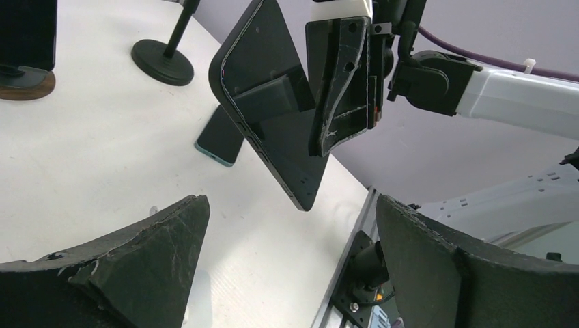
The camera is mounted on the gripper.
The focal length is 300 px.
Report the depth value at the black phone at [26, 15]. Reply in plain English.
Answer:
Close to 0.30 metres.
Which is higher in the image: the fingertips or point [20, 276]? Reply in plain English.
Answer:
In the image, the fingertips appear higher than point [20, 276].
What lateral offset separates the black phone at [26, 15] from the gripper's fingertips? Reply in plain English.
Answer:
Just about 0.27 metres to the left.
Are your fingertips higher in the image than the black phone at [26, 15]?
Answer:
No.
